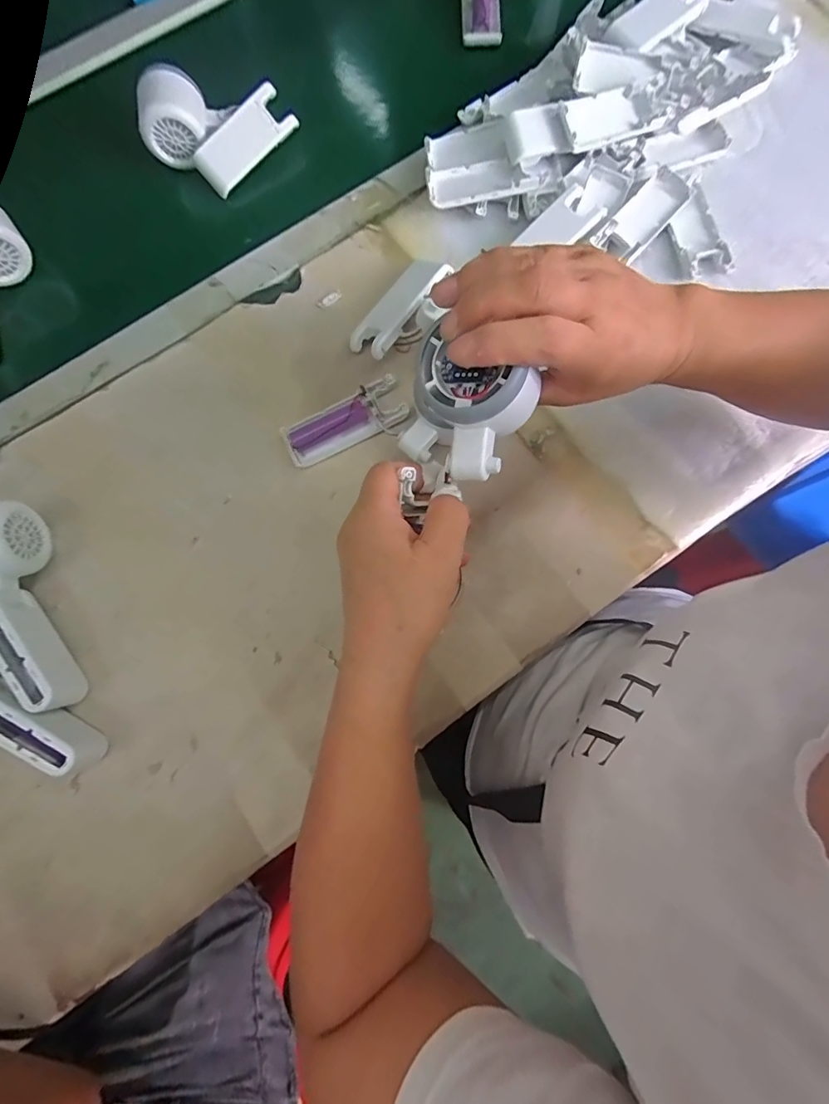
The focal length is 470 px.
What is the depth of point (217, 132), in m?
0.415
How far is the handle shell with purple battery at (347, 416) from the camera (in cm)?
39.8
